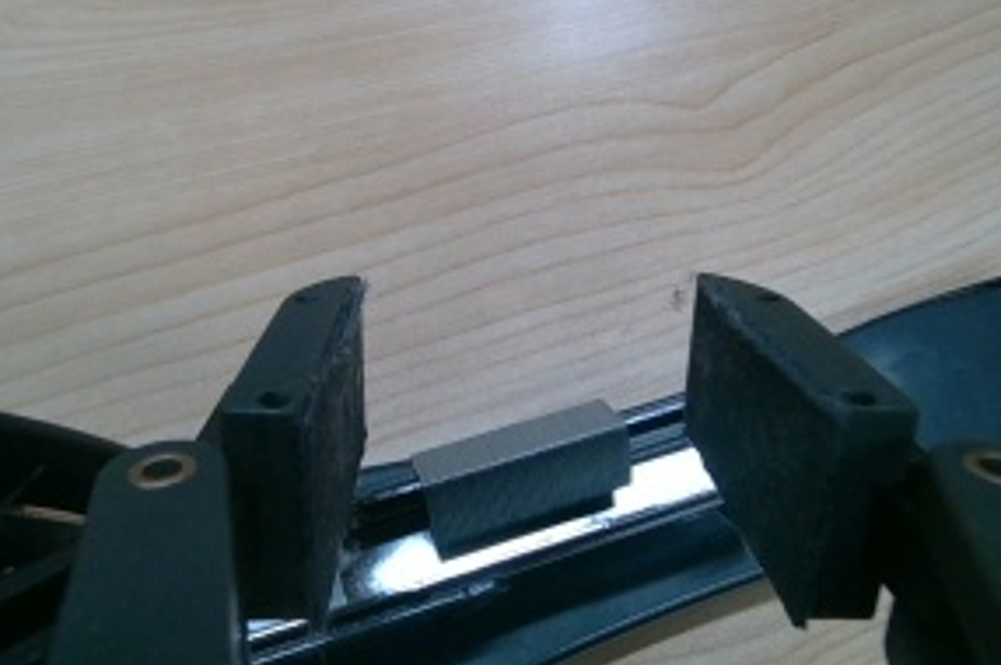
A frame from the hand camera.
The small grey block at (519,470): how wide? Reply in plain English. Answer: The small grey block at (519,470): about 0.017 m.
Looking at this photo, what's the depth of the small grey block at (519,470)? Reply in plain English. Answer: I'd say 0.121 m.
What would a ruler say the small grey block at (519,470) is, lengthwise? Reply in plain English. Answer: About 0.034 m, I think.
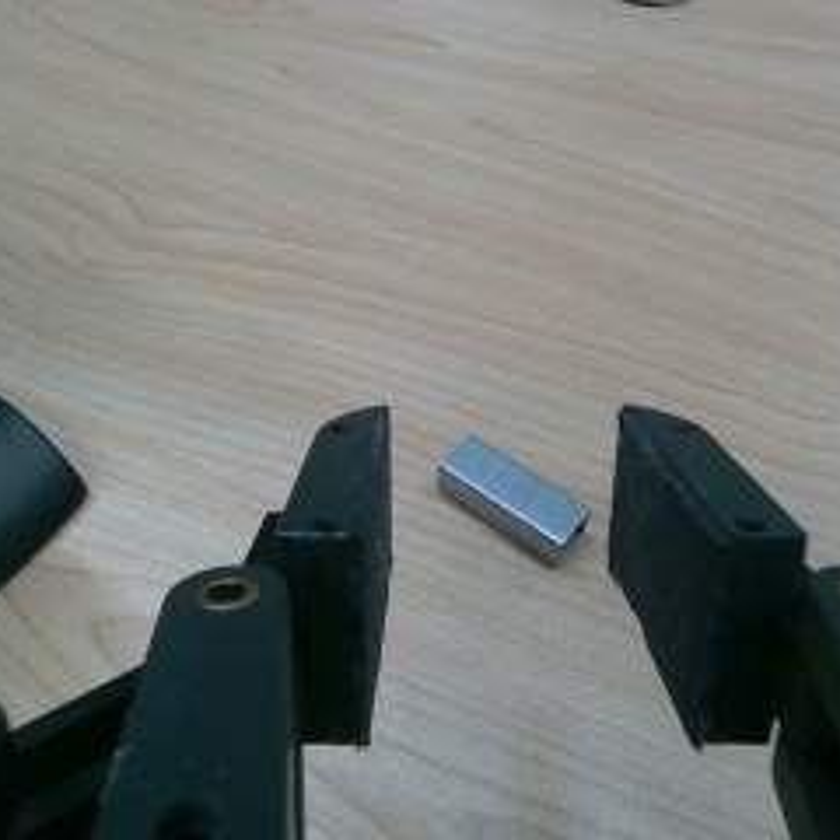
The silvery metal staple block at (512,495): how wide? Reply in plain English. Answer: The silvery metal staple block at (512,495): about 0.015 m.
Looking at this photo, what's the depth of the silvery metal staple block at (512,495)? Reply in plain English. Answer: I'd say 0.174 m.
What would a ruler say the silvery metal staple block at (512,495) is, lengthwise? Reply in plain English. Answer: About 0.035 m, I think.
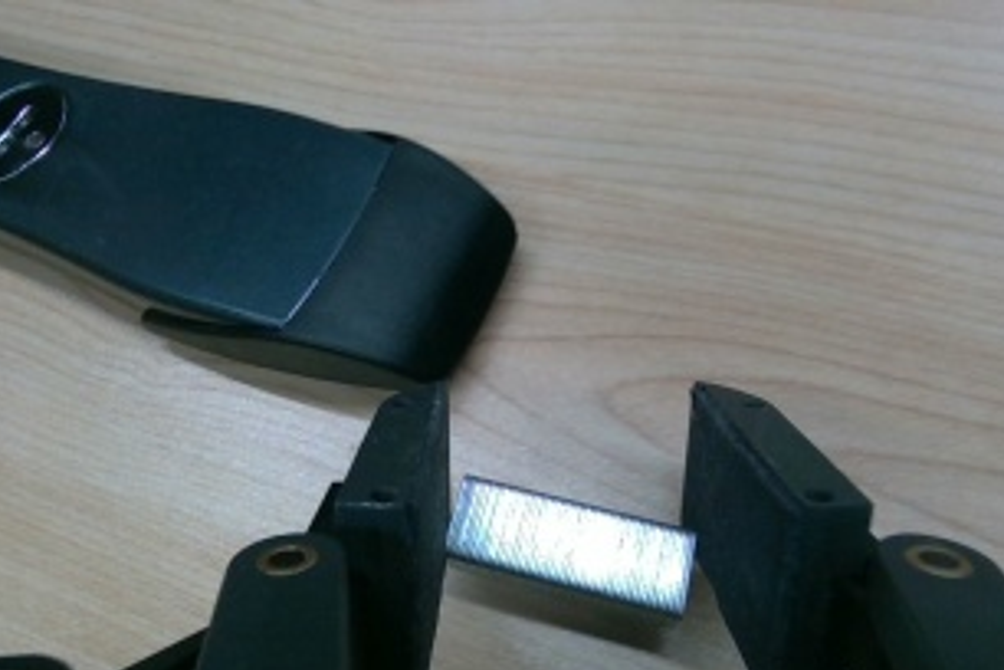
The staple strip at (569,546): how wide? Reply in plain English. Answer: The staple strip at (569,546): about 0.010 m.
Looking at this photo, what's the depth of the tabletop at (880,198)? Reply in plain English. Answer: I'd say 0.138 m.
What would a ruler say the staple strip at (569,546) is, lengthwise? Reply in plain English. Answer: About 0.029 m, I think.
